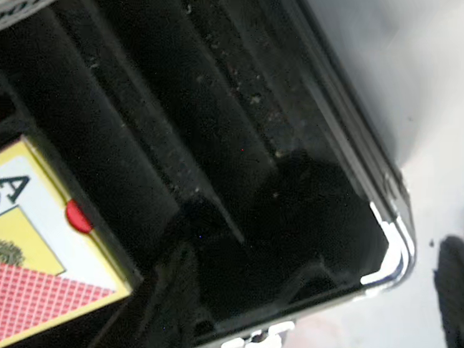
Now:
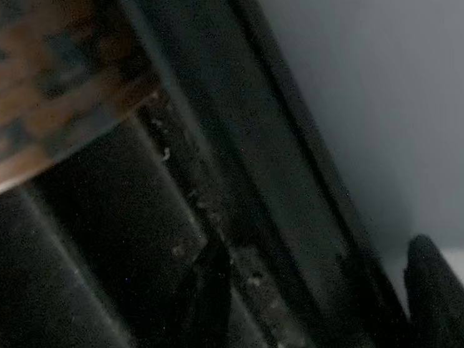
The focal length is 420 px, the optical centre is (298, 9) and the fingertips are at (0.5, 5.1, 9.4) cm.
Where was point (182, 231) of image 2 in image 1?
[202, 65]
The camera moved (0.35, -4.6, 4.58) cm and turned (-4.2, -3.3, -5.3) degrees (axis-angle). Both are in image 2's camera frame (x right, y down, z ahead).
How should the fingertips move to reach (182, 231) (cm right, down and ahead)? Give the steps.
Same point in image 1: (202, 65)
Lens distortion: small
Without the rotation = (202, 65) rotated by (4.2, 3.3, 5.3) degrees = (224, 26)
Shift in y = 26 − 231 = -205 px
Pixels from centre = 26 − 9 = 17 px
Depth = (focal length × move down − pixels from centre × move ahead) ÷ shift = (420 × (-4.6) − 17 × 4.58) ÷ (-205) = (-1932 − 77.86) ÷ (-205) = -2009.86 ÷ (-205) = 9.8 cm
Right of the camera ≈ -2.7 cm
Down from the camera ≈ 4.8 cm
Offset = (right, down, depth) − fingertips = (-2.7, 4.8, 9.8) − (0.5, 5.1, 9.4) = (-3.2, -0.3, 0.4) cm
Between the fingers? maybe
